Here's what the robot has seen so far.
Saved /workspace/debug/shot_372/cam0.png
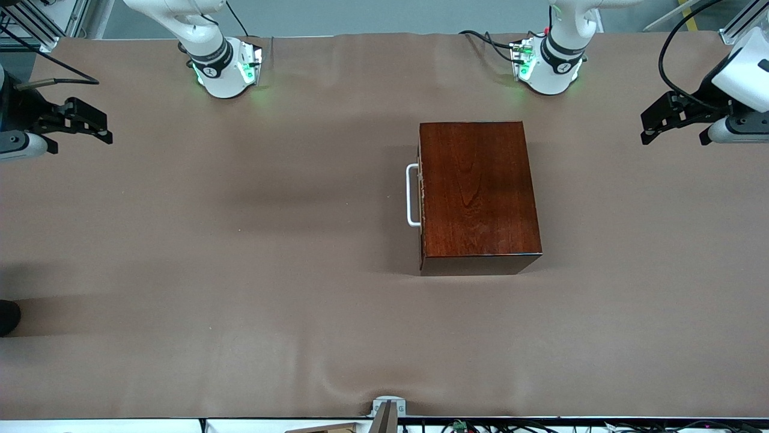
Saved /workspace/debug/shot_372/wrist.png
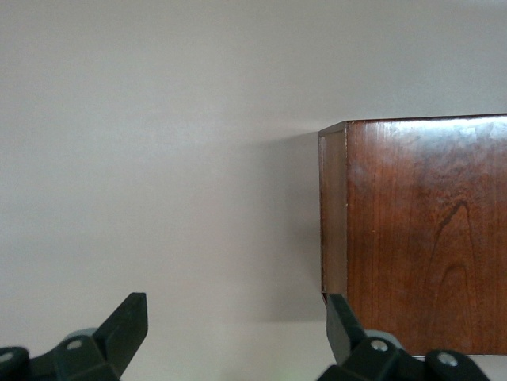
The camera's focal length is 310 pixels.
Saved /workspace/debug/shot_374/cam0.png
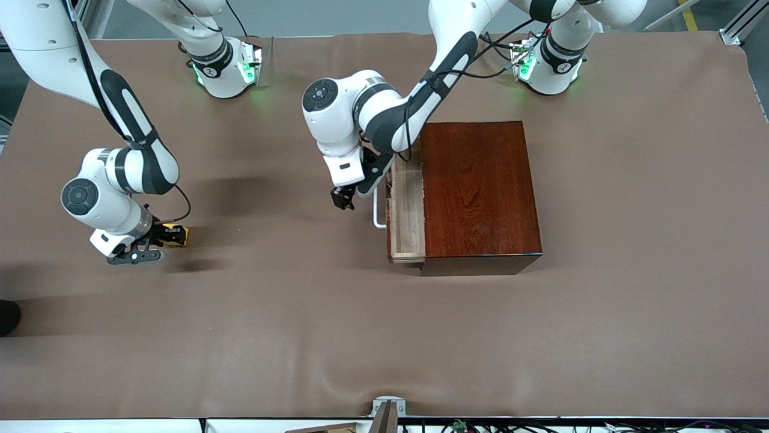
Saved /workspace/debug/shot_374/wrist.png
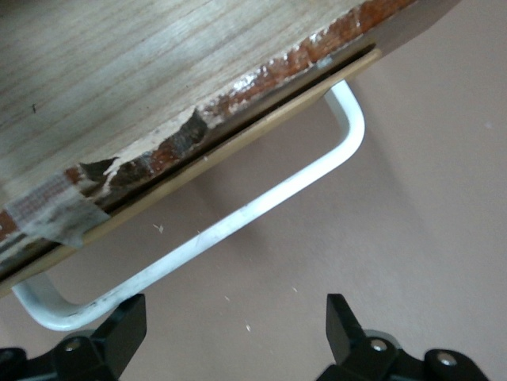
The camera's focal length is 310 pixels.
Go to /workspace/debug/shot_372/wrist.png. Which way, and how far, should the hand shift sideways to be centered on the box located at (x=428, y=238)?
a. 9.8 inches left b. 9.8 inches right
b
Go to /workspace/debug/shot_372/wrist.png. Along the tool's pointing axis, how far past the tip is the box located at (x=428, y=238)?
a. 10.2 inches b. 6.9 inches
a
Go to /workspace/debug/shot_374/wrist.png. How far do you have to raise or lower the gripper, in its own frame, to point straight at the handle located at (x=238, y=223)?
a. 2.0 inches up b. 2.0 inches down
a
